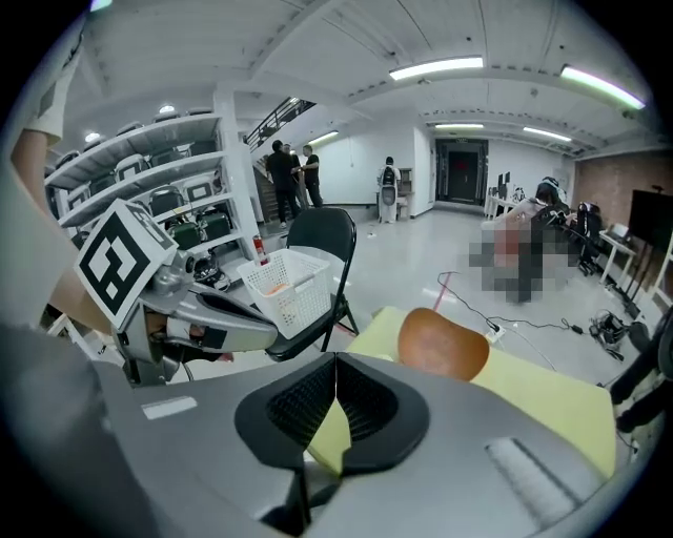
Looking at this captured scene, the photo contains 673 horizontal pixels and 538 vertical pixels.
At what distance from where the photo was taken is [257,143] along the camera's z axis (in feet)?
16.885

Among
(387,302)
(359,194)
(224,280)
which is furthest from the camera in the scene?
(359,194)

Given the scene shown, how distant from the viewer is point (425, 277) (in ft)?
4.900

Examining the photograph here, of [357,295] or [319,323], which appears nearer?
[319,323]

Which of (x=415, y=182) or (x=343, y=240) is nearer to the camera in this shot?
(x=343, y=240)

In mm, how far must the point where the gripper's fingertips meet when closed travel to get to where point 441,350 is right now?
428

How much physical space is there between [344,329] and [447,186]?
649.2 cm

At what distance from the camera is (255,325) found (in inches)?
5.63

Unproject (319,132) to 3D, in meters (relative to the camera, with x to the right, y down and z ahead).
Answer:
(-0.557, -4.459, 4.054)

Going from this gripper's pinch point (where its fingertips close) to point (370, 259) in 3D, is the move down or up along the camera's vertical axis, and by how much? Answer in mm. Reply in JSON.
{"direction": "up", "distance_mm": 243}

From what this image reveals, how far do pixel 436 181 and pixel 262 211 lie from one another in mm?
6028

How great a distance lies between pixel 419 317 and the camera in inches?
16.73

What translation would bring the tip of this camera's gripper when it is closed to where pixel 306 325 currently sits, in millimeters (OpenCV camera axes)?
(-105, 138, 465)

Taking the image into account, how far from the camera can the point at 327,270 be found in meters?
0.546

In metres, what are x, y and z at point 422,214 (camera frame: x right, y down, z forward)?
(2.536, -1.757, 4.255)

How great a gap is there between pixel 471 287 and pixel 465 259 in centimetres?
69.1

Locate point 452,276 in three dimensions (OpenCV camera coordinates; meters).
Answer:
(1.193, 0.031, 1.434)

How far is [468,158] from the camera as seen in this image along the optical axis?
12.365ft

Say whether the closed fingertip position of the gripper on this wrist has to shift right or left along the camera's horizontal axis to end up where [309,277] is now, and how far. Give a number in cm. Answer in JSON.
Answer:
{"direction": "left", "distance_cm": 7.7}

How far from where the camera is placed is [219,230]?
138.5 cm

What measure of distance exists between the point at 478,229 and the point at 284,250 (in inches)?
156.89

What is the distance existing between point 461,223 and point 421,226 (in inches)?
48.96

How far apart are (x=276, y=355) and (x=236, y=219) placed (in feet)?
6.430

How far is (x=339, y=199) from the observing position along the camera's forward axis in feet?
16.952

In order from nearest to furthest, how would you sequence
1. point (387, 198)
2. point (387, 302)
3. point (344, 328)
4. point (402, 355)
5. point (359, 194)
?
point (402, 355) → point (344, 328) → point (387, 302) → point (387, 198) → point (359, 194)

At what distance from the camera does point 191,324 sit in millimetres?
96

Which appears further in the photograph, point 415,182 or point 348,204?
point 348,204
